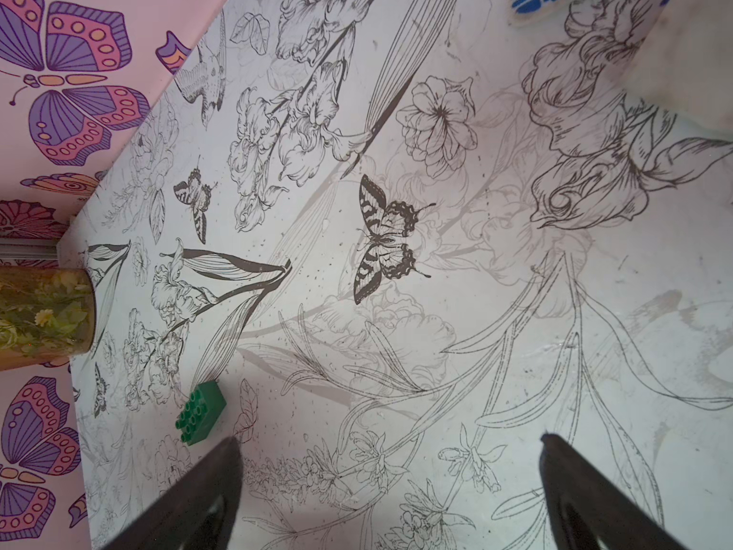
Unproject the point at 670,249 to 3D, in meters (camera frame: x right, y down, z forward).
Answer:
(0.144, -0.011, 0.141)

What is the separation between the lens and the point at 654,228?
144mm

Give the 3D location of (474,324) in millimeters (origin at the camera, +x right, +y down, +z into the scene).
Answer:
(68, 28, 198)

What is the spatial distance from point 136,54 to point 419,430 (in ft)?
1.702

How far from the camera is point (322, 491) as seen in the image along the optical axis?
0.279 m

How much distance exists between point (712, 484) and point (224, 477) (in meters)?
0.203

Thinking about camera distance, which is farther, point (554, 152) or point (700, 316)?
point (554, 152)

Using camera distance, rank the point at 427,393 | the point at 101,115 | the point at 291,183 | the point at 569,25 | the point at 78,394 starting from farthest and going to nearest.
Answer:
1. the point at 78,394
2. the point at 101,115
3. the point at 291,183
4. the point at 427,393
5. the point at 569,25

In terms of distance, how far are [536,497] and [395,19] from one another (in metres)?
0.302

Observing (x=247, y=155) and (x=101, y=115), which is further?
(x=101, y=115)

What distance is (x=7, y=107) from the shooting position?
0.452 meters

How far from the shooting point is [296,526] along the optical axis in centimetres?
29.9

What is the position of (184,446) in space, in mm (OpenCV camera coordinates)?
(-221, 196, 415)

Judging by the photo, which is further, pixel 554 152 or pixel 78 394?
pixel 78 394

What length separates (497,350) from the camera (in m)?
0.190

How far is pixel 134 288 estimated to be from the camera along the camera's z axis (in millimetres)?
495

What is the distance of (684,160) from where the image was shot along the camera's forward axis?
0.451ft

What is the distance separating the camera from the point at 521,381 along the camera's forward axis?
182 millimetres

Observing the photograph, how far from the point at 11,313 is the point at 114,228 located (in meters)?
0.177

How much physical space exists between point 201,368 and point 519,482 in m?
0.347

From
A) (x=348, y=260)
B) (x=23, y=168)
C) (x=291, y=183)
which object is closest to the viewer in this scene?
(x=348, y=260)

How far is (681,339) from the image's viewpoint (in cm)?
14.0

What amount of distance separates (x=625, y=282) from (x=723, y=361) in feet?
0.157
